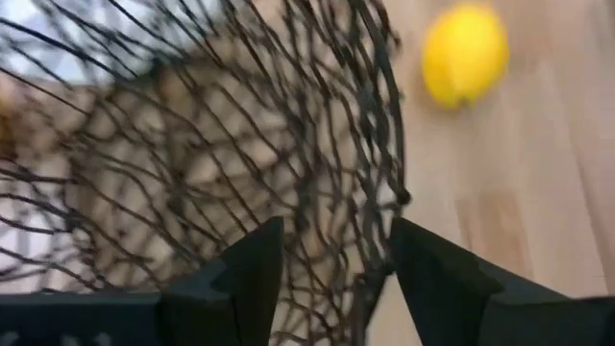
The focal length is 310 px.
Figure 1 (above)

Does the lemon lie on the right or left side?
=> Right
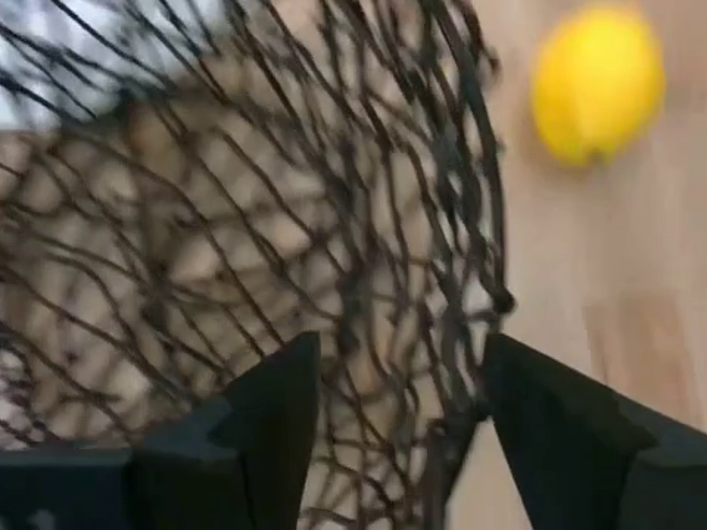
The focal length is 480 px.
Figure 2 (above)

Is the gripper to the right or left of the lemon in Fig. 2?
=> Left
